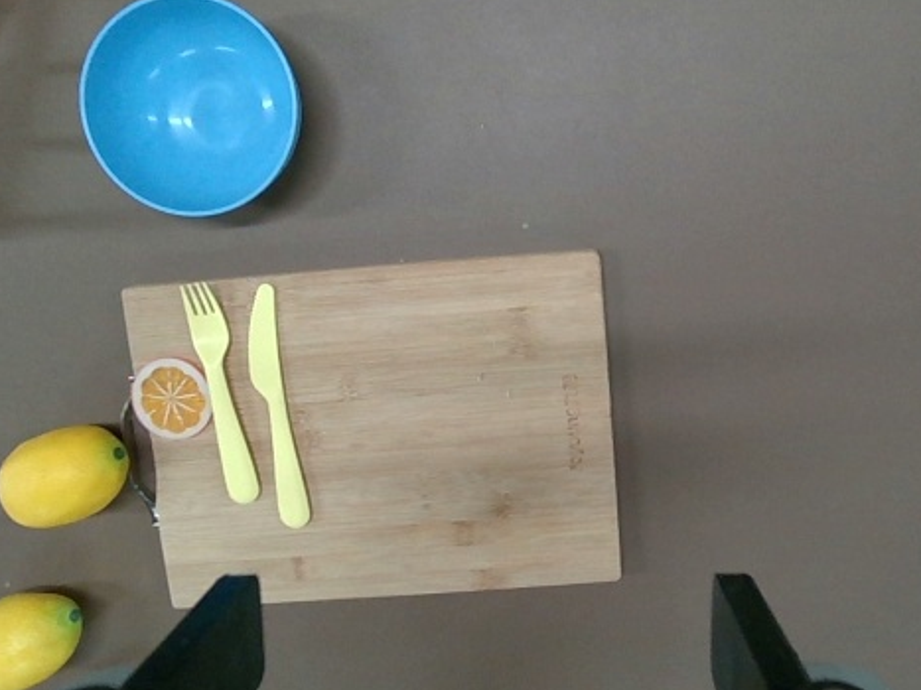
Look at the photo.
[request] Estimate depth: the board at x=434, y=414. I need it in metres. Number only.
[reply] 0.538
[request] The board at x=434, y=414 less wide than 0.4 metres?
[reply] yes
